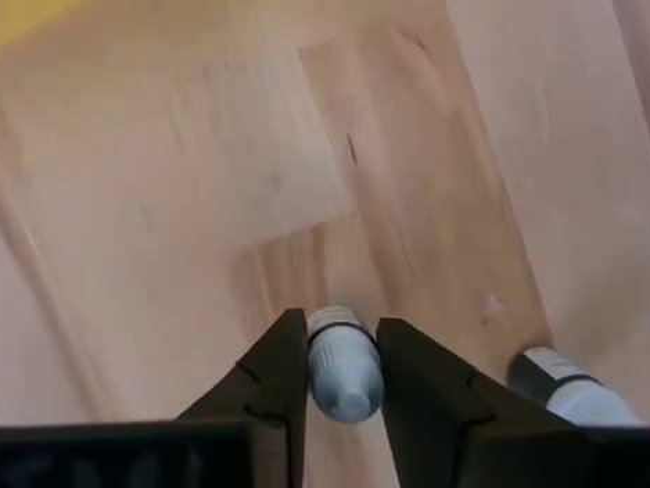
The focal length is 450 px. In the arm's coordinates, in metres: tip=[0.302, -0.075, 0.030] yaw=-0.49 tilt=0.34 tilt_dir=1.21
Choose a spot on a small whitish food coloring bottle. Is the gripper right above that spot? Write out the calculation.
Small whitish food coloring bottle: at (343, 366)
Where the gripper would land: (347, 332)
Offset right in the image: about -0.002 m
Offset up in the image: about -0.002 m
Image right, in the arm's axes = (cos(yaw), sin(yaw)) = (cos(-0.49), sin(-0.49)) = (0.882, -0.471)
Image up, in the arm's axes = (-sin(yaw), cos(yaw)) = (0.471, 0.882)
Move = offset right * image right + offset up * image up = -0.002 * (0.882, -0.471) + (-0.002) * (0.471, 0.882) = (-0.003, -0.001) m
New position = tip + move = (0.302, -0.075) + (-0.003, -0.001) = (0.299, -0.076) m
Length of the move = sqrt((-0.003)^2 + (-0.001)^2) = 0.003 m
Lined up (within 0.02 m)? 0.003 < 0.02, so yes
